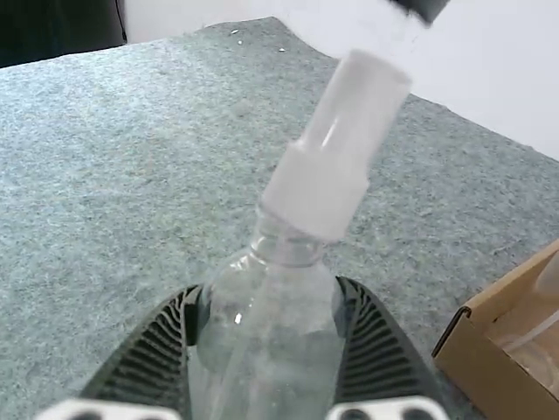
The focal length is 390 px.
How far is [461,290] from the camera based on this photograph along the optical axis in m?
0.26

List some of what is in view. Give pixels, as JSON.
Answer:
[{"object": "clear bottle", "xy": [272, 351]}]

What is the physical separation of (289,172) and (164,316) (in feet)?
0.17

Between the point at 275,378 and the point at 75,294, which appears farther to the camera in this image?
the point at 75,294

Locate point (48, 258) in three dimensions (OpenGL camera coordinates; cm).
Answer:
(-15.7, -3.1, -26.0)

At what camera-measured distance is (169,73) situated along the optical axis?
0.44 metres

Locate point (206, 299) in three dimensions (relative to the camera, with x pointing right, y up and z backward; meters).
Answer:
(-0.025, -0.027, -0.120)

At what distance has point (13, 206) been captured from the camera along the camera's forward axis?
290 mm

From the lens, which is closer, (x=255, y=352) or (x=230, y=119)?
(x=255, y=352)

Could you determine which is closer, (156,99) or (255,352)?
(255,352)

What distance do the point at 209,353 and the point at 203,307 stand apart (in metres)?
0.01

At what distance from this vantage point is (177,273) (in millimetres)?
254

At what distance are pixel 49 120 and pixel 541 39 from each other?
1.564ft

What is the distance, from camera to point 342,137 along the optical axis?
0.11 metres

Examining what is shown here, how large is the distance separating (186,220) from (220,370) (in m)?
0.18

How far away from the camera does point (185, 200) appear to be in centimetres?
30.2

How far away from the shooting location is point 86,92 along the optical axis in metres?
0.41

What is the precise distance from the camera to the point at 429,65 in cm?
46.4
